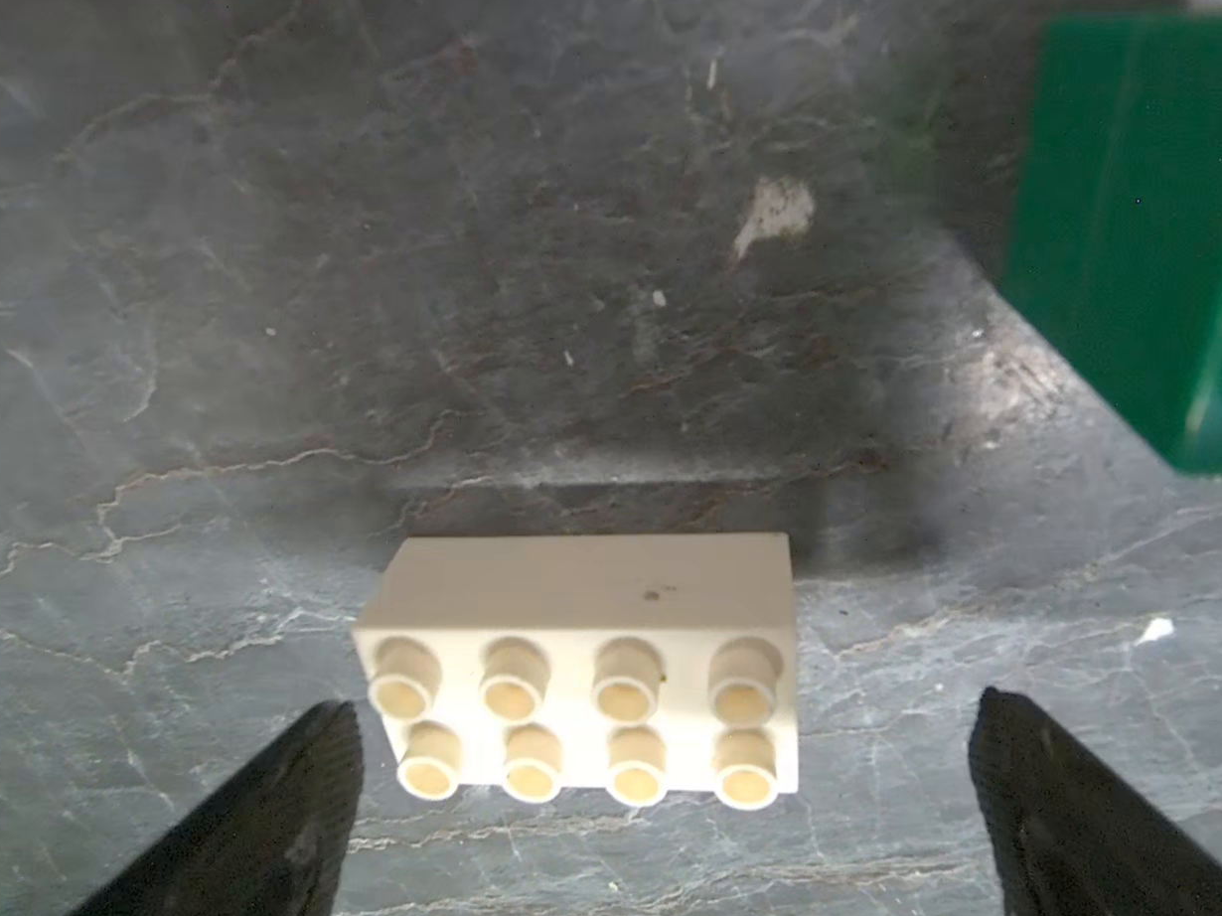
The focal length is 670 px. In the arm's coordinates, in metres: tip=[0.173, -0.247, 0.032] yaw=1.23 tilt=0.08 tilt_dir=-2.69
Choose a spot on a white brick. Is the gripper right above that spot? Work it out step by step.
White brick: at (575, 676)
Spot straight below the gripper: (668, 735)
Offset right in the image ≈ -0.013 m
Offset up in the image ≈ 0.009 m
Image right, in the arm's axes = (cos(yaw), sin(yaw)) = (cos(1.23), sin(1.23)) = (0.334, 0.942)
Image up, in the arm's axes = (-sin(yaw), cos(yaw)) = (-0.942, 0.334)
Move = offset right * image right + offset up * image up = -0.013 * (0.334, 0.942) + 0.009 * (-0.942, 0.334) = (-0.013, -0.009) m
New position = tip + move = (0.173, -0.247) + (-0.013, -0.009) = (0.160, -0.256) m
Distance to move = sqrt((-0.013)^2 + (-0.009)^2) = 0.016 m
Lined up (within 0.02 m)? 0.016 < 0.02, so yes
